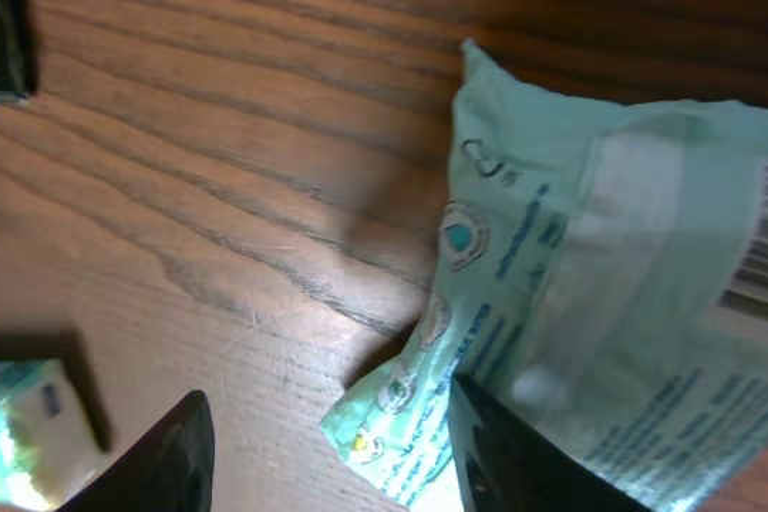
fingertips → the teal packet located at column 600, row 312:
0.057 m.
